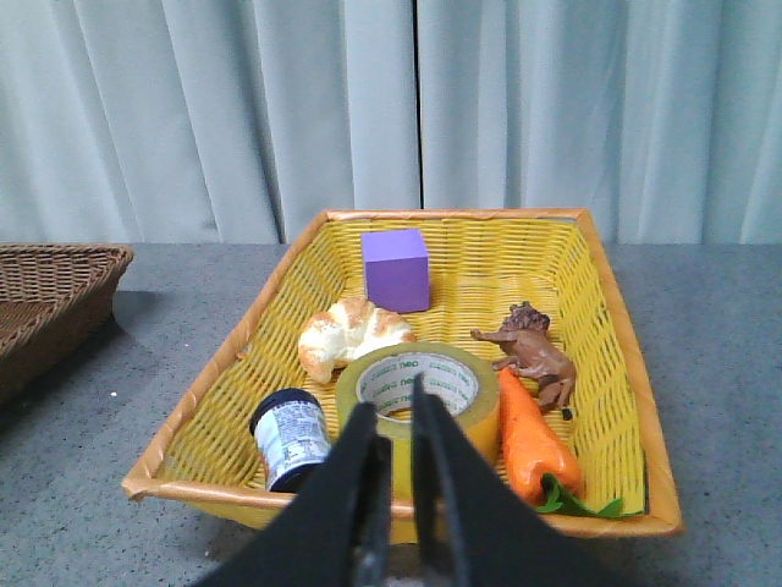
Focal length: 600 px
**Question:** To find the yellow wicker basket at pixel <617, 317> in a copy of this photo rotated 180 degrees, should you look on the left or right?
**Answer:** left

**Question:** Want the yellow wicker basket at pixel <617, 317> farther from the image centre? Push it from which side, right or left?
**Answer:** left

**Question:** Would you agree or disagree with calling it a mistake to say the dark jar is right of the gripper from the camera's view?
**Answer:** agree

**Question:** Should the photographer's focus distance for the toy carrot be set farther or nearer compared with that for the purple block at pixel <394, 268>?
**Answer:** nearer

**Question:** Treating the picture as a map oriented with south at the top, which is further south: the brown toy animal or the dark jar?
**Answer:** the brown toy animal

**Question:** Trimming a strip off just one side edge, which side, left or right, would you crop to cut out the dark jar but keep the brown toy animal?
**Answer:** left

